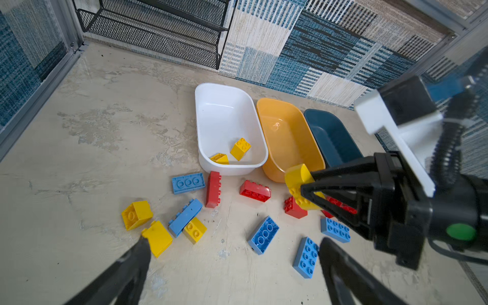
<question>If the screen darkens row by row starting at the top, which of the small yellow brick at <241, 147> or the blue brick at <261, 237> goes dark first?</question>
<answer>the small yellow brick</answer>
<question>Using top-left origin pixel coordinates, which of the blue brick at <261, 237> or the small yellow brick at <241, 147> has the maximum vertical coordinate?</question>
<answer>the blue brick</answer>
